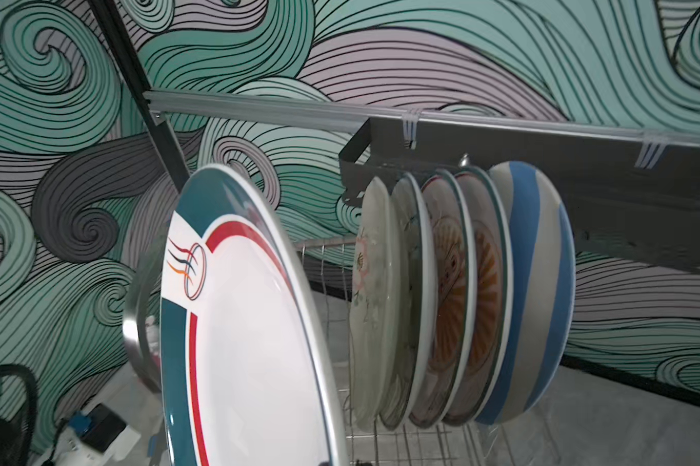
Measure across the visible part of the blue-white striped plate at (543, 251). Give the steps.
Actual span ≈ 15.9 cm
Edge pixels: (522, 412), (535, 167)
Span in pixels = sqrt((535 - 522)^2 + (412 - 167)^2) = 245 px
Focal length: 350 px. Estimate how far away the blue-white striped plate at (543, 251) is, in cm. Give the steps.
Depth = focal length * actual span / span in pixels = 350 * 15.9 / 245 = 22.7 cm
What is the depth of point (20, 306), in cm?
59.0
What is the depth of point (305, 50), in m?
0.510
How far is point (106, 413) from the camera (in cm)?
33.6
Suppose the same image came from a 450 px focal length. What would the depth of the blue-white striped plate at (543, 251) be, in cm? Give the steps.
Depth = focal length * actual span / span in pixels = 450 * 15.9 / 245 = 29.2 cm
